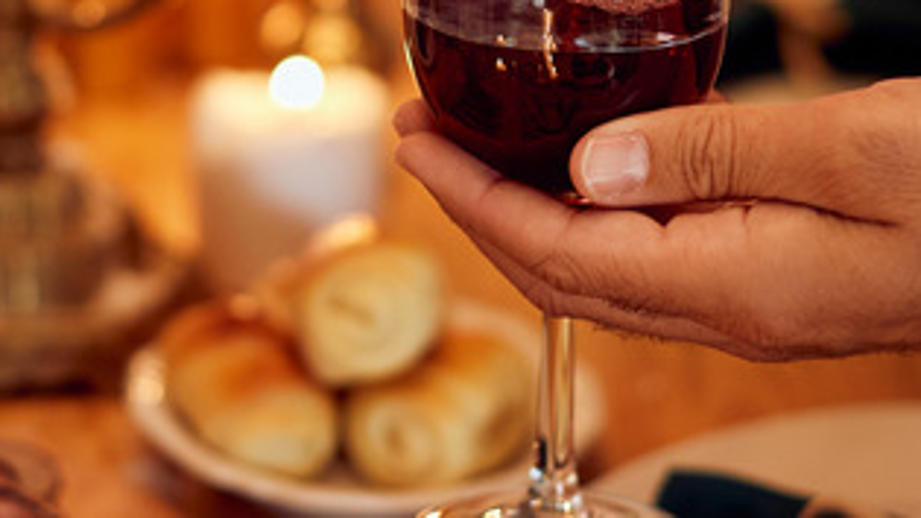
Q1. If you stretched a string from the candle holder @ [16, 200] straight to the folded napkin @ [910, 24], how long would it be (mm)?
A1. approx 431 millimeters

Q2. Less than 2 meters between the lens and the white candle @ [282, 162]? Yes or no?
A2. Yes

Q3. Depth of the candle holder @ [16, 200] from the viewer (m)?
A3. I'd say 1.231 meters.

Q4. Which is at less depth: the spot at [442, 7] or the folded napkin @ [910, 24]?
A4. The spot at [442, 7] is the nearer one.

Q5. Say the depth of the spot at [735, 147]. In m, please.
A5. That's 0.960 meters.

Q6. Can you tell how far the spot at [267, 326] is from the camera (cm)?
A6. Around 115.6 centimeters.

